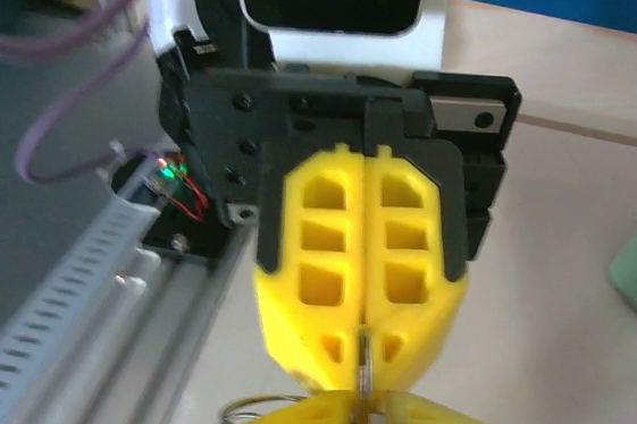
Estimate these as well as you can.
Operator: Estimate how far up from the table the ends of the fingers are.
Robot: The tips are 202 mm up.
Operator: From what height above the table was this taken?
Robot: The camera is at 293 mm.
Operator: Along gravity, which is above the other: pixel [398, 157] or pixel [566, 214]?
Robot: Pixel [398, 157] is higher.
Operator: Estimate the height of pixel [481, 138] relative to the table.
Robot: It's 217 mm up.
